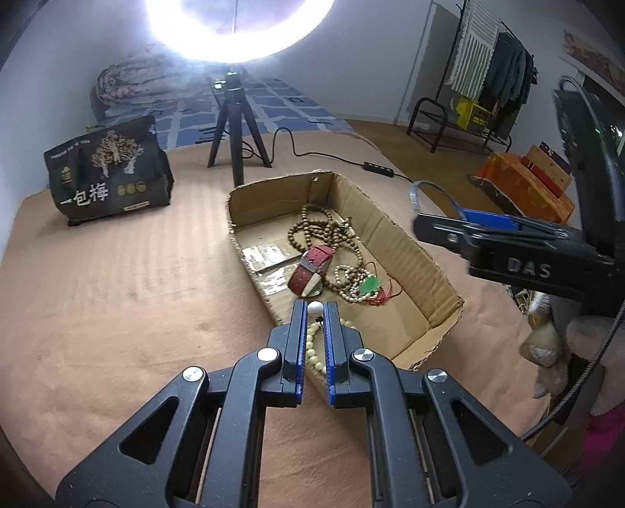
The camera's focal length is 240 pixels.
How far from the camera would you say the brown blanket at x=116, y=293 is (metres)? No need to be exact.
~0.22 metres.

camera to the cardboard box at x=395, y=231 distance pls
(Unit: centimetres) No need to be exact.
~28 centimetres.

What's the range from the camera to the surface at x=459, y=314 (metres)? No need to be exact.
~0.20 metres.

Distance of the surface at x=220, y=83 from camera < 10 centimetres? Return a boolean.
False

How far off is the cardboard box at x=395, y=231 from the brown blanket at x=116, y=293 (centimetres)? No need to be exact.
~35 centimetres.

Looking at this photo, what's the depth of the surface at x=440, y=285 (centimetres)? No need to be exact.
~24 centimetres.

